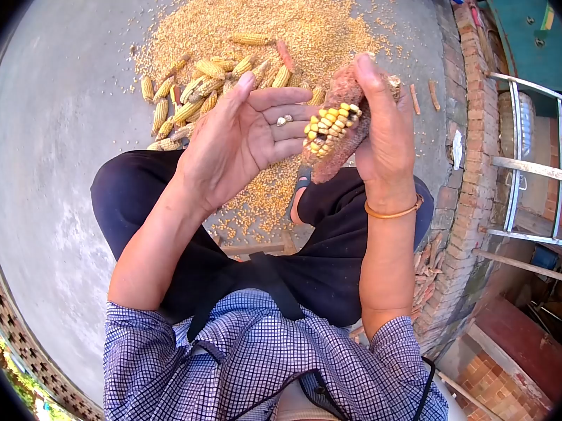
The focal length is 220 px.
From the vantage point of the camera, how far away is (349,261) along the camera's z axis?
340 millimetres

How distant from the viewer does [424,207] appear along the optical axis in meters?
0.262

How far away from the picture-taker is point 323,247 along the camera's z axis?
14.41 inches

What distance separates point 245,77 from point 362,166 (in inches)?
5.59

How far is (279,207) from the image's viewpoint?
75.1 cm

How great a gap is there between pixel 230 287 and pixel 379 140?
329 millimetres

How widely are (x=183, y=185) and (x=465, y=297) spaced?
160.2cm

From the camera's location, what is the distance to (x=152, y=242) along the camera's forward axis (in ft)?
0.624

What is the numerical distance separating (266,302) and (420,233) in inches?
10.53

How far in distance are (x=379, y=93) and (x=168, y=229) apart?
8.73 inches

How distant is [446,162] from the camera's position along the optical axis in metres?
0.781

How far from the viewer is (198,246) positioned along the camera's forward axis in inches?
14.51

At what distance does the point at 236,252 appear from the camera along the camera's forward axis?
661mm

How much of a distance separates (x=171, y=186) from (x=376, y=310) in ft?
1.038

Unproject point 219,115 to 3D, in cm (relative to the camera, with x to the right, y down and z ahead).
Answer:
(-4.9, -7.4, 15.3)

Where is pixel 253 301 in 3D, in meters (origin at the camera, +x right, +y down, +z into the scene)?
(-0.045, 0.147, 0.328)

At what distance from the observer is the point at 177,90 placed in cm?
55.8

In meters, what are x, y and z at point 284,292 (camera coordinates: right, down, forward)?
(0.005, 0.138, 0.346)
